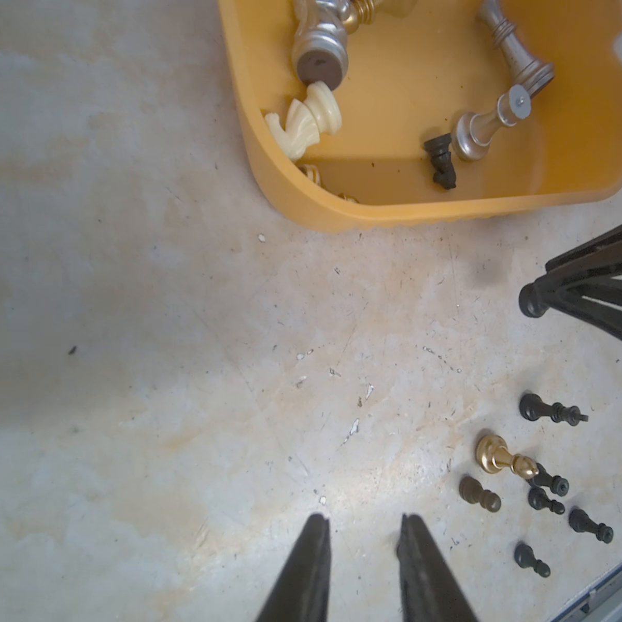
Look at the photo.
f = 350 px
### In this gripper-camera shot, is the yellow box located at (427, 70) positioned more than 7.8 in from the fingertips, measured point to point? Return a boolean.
true

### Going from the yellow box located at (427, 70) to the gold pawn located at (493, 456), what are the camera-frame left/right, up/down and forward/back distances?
1.8 in to the right, 9.5 in down, 0.3 in forward

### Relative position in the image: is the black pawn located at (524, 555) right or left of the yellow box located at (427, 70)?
right

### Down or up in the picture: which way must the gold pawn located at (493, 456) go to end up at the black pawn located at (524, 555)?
down

